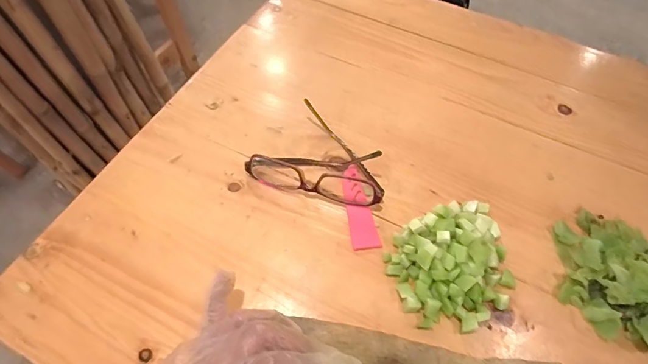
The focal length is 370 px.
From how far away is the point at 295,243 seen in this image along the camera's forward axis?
0.342 m

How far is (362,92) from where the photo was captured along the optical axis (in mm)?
442

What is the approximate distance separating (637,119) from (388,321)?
1.239 feet

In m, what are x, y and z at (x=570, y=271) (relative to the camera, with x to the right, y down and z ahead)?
(0.218, 0.079, 0.329)

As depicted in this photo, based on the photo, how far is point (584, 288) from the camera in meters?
0.316

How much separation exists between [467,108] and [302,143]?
192mm

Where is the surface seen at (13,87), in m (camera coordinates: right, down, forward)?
(-0.612, -0.187, 0.732)

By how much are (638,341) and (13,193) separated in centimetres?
152.1

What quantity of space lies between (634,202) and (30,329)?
1.836ft

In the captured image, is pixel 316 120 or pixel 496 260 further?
pixel 316 120

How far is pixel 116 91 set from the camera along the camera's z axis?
0.899 meters

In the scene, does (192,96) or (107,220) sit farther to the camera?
(192,96)

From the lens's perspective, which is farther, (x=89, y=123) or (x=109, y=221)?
(x=89, y=123)

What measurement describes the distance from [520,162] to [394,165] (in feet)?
0.436

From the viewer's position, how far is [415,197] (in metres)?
0.369

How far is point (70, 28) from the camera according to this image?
0.756 metres

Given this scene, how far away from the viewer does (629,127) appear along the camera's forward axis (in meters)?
0.423

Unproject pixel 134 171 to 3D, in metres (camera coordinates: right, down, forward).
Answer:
(-0.193, -0.011, 0.378)

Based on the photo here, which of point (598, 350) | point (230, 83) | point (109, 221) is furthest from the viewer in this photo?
point (230, 83)

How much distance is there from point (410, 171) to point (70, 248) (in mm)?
326

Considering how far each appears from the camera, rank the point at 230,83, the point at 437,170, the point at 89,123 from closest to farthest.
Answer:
1. the point at 437,170
2. the point at 230,83
3. the point at 89,123

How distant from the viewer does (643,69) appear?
17.83 inches

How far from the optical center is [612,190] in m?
0.379
